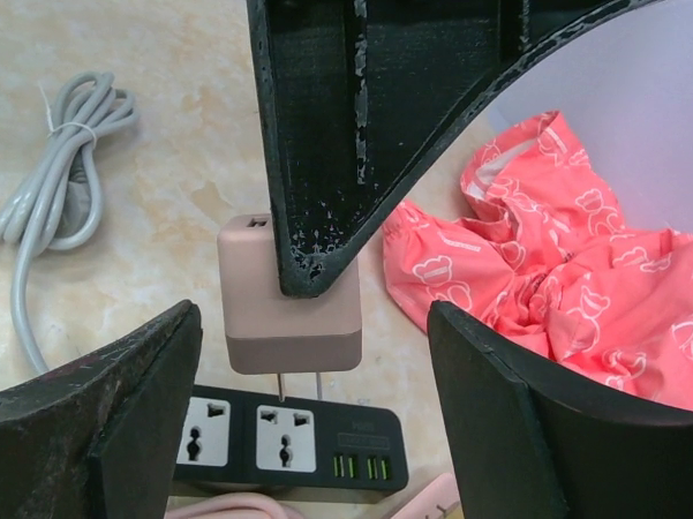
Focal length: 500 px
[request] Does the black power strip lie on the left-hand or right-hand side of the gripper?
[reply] right
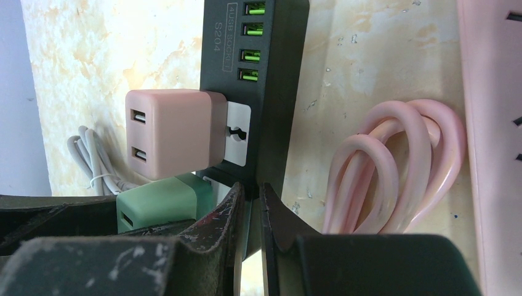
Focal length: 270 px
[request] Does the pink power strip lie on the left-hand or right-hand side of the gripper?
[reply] right
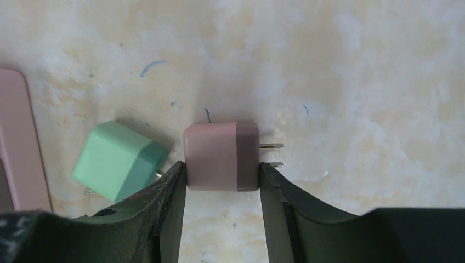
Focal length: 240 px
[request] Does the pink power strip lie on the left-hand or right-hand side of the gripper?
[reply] left
